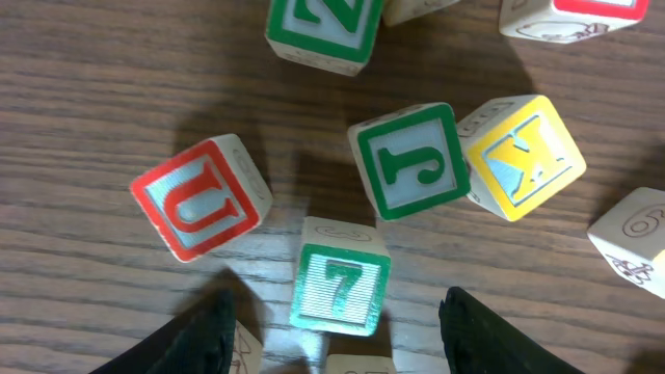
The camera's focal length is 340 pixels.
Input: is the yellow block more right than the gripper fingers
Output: yes
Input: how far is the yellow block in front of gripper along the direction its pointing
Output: 1.1 in
